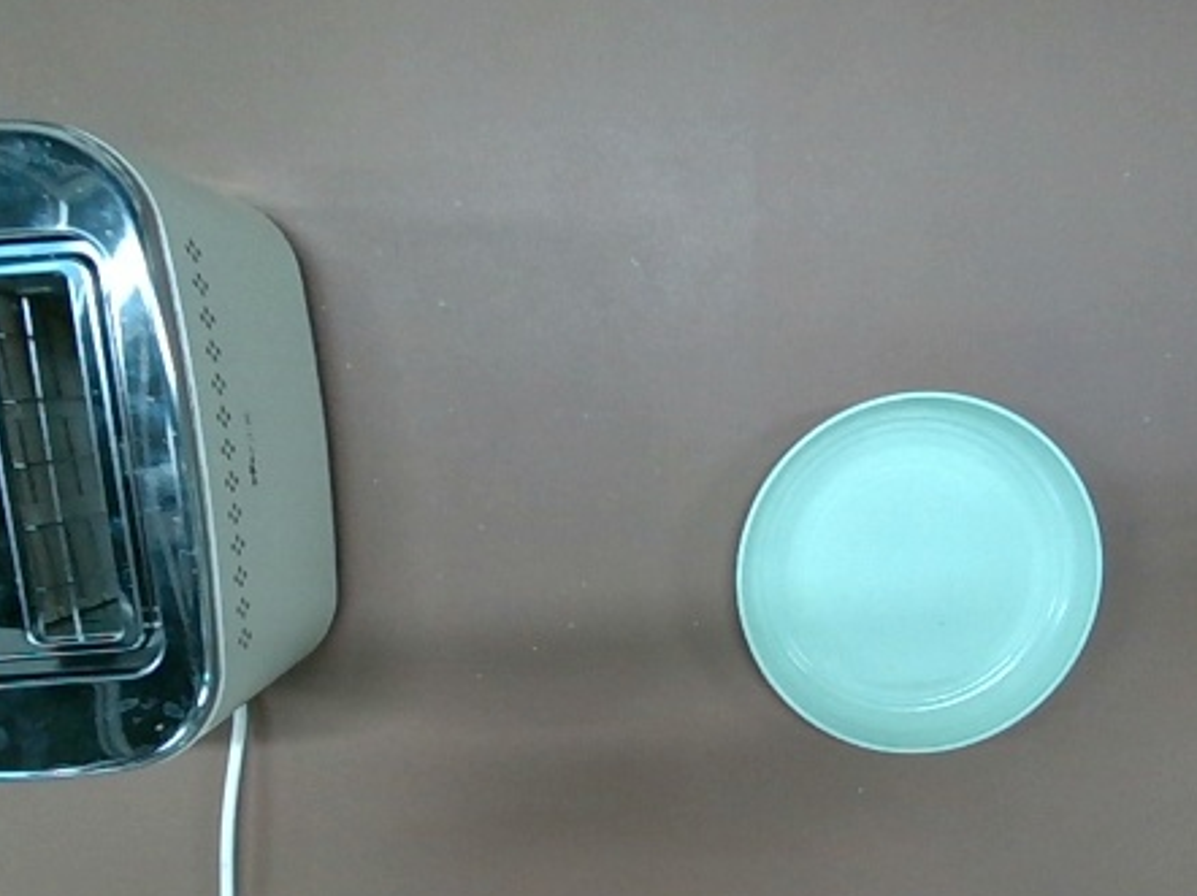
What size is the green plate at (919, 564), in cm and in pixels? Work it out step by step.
True size ≈ 19.8 cm
Opposite edges: (737, 572), (1100, 572)
Size in the image = 1100 - 737 = 363 px
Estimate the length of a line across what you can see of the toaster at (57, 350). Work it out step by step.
True size ≈ 24.4 cm
Opposite edges: (36, 123), (98, 770)
Size in the image = √((98 - 36)² + (770 - 123)²) = 650 px
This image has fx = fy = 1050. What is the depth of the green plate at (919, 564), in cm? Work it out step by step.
Depth = focal length · true size / size in the image = 1050 · 19.8 / 363 = 57.3 cm
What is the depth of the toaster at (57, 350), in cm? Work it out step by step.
Depth = focal length · true size / size in the image = 1050 · 24.4 / 650 = 39.4 cm
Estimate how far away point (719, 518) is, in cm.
58.3
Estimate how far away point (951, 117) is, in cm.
55.1
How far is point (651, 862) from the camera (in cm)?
61.2
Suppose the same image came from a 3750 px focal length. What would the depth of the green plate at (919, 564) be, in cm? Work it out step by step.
Depth = focal length · true size / size in the image = 3750 · 19.8 / 363 = 204.5 cm
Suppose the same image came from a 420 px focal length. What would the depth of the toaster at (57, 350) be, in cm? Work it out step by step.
Depth = focal length · true size / size in the image = 420 · 24.4 / 650 = 15.8 cm
